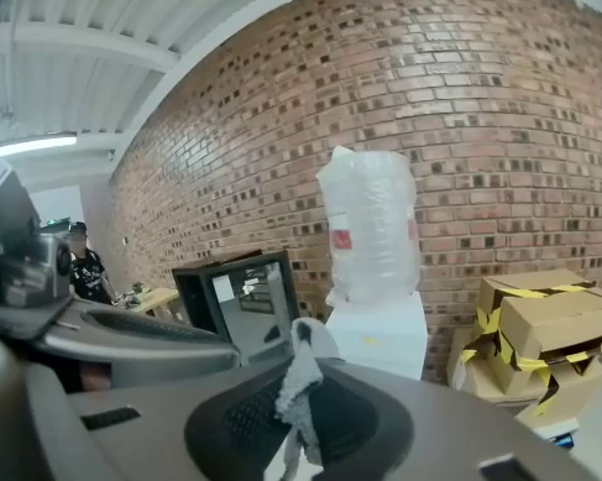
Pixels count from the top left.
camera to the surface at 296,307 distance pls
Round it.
Roughly 82 centimetres.
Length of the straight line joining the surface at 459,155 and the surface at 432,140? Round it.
Roughly 11 centimetres.
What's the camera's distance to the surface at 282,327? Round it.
Roughly 86 centimetres.
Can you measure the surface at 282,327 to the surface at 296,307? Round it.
Roughly 15 centimetres.
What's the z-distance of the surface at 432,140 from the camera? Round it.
Roughly 57 centimetres.
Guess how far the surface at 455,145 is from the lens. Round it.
Roughly 53 centimetres.
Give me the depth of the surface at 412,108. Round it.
Roughly 57 centimetres.
